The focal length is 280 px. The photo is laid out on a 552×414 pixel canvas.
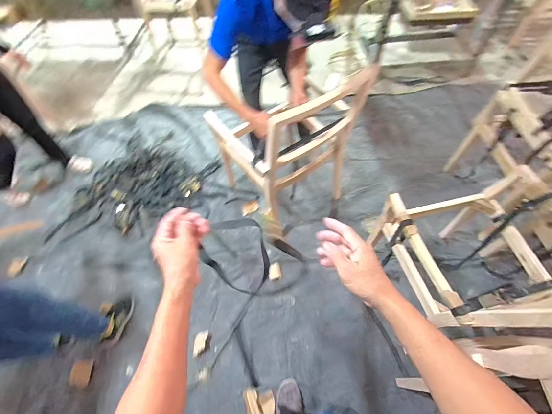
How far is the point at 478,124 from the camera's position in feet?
5.050

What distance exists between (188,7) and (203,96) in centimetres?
74.1

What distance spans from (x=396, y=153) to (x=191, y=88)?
179.3cm

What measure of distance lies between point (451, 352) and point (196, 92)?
2581 millimetres

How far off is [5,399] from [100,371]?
394 millimetres

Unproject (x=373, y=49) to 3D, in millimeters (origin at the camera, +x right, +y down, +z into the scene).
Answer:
(735, -1194, 2118)

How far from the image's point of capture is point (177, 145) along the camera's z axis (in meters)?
2.047

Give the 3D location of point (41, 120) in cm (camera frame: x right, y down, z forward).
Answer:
(-152.2, -56.0, 181.5)

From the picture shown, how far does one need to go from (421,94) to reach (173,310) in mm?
2242

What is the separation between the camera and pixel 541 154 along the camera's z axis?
3.760 ft

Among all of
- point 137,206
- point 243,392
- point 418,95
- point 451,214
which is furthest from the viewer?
point 418,95

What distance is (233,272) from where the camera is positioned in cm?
155.1

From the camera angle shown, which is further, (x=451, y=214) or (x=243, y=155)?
(x=451, y=214)

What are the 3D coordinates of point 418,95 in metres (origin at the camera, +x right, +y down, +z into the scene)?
(1.034, -0.807, 2.028)

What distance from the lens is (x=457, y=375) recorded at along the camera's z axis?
1.150 ft

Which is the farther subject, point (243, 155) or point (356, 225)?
point (356, 225)

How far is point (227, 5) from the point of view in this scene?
3.083 ft

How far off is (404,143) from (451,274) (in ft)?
3.337

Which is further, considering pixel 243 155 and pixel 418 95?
pixel 418 95

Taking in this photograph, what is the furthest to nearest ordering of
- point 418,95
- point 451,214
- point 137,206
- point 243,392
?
point 418,95 → point 137,206 → point 451,214 → point 243,392

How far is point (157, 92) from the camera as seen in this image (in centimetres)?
240.0

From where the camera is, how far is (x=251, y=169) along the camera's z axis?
4.388ft

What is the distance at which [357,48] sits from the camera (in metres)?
2.437
